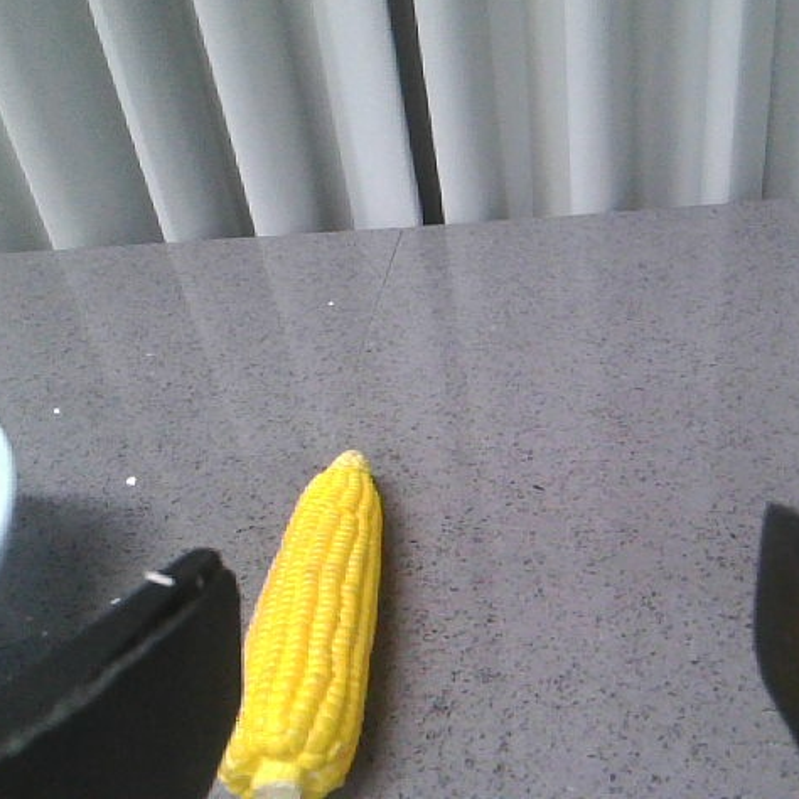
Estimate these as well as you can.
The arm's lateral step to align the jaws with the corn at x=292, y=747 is 69 millimeters left.
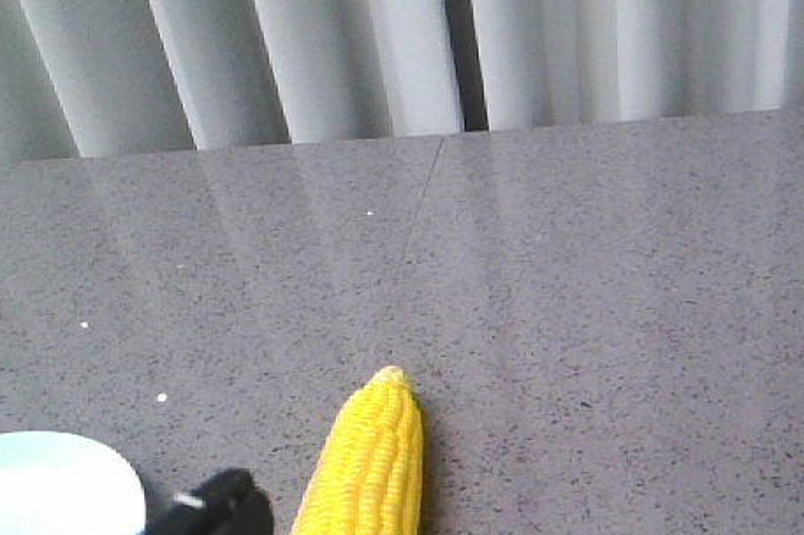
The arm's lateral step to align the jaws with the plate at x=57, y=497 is 230 millimeters left.
